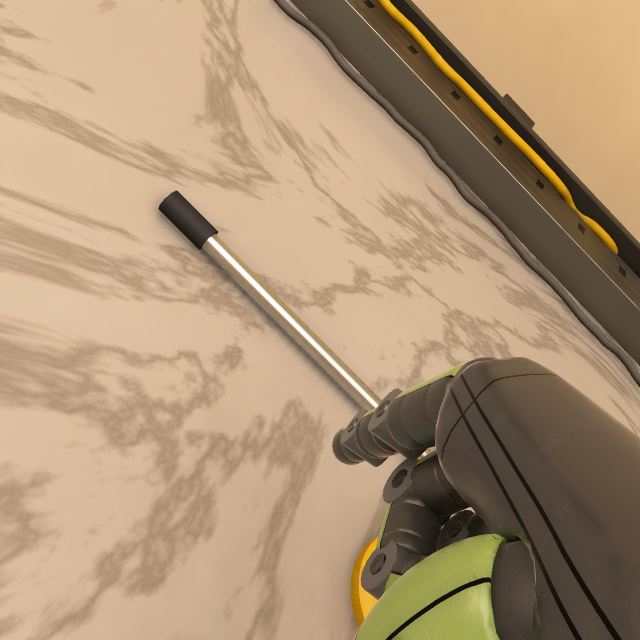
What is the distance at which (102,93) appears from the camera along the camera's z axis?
45.5cm

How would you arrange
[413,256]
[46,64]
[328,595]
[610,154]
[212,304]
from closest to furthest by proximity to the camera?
1. [328,595]
2. [212,304]
3. [46,64]
4. [413,256]
5. [610,154]

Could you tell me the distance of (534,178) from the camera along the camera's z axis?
77.1 cm

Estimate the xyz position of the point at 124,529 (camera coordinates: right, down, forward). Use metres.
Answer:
(-0.096, 0.103, 0.298)

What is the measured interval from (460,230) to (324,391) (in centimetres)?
33.7

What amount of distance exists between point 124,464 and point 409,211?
0.42 metres

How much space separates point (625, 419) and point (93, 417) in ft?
1.93

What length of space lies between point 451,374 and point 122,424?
0.23 metres

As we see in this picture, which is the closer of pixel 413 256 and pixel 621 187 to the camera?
pixel 413 256

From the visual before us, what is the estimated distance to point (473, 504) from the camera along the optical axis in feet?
0.38

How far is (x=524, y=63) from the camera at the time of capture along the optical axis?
98.0 cm

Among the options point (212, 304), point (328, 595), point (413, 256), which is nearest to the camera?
point (328, 595)

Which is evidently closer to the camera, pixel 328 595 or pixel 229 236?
pixel 328 595

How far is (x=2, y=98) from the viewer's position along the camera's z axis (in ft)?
1.30

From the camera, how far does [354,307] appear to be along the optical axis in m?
0.50

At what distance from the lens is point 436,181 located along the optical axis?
2.349ft

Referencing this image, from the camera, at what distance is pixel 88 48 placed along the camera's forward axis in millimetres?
473

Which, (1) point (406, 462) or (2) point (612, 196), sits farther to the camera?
(2) point (612, 196)

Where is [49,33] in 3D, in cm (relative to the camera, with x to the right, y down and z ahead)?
(-20.4, -21.6, 45.6)

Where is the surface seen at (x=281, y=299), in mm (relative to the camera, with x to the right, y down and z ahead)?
(-29, -15, 451)

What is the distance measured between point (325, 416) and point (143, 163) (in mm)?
225

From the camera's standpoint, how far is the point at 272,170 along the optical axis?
532 millimetres

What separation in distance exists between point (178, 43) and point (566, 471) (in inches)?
21.99
